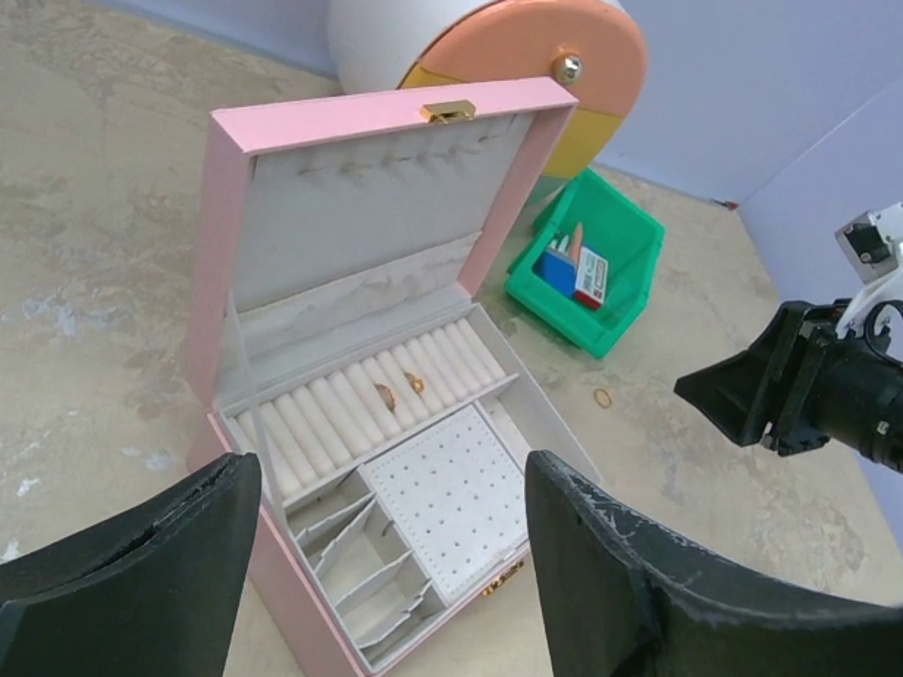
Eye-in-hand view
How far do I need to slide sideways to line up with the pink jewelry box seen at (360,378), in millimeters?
left 34 millimeters
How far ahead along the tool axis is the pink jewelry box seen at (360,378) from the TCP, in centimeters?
19.5 centimeters
